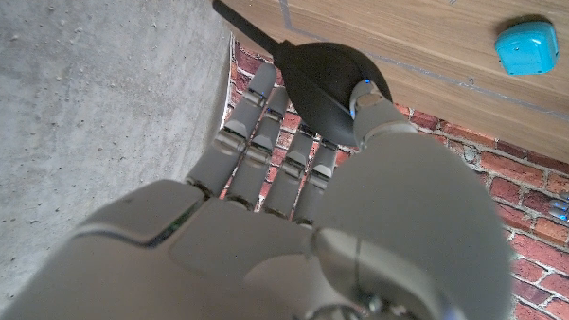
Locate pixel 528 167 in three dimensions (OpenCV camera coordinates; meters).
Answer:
(0.771, 0.021, 0.653)

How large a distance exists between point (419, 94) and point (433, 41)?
25.1cm

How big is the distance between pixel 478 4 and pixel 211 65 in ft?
2.008

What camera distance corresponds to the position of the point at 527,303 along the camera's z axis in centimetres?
67.3

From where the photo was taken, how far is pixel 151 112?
1.624 ft

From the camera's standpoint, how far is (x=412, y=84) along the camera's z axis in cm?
55.7

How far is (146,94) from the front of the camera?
0.465 meters

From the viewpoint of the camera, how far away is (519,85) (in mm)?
398

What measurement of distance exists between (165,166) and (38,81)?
1.080 feet

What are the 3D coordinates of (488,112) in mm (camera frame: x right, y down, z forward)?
(526, -113, 539)

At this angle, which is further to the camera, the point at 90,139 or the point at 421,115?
the point at 421,115

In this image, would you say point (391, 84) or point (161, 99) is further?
point (391, 84)

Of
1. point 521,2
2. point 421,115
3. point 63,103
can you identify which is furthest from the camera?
point 421,115

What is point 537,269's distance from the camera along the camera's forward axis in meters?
0.636

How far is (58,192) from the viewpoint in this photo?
0.365m

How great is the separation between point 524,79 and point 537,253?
1.887ft

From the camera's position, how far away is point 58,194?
36.6cm
